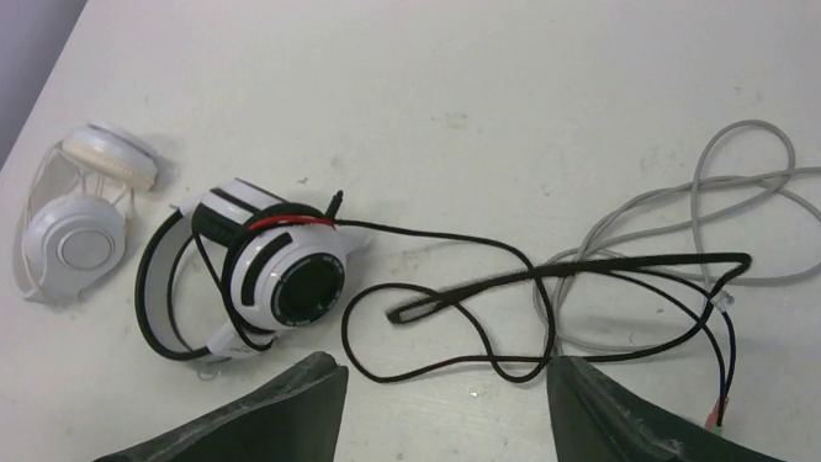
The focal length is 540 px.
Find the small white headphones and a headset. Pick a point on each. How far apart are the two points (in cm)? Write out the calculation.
Small white headphones: pixel (68, 249), depth ≈ 50.3 cm
Headset: pixel (279, 277), depth ≈ 38.7 cm
Gap in the image plane ≈ 24.2 cm
Depth gap = 50.3 − 38.7 = 11.6 cm
Straight-line distance = √(gap in the image plane² + depth gap²) = √(24.2² + 11.6²) = 26.8 cm
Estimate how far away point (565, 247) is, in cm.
42.5
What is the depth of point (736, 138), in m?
0.413
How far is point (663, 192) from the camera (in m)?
0.408
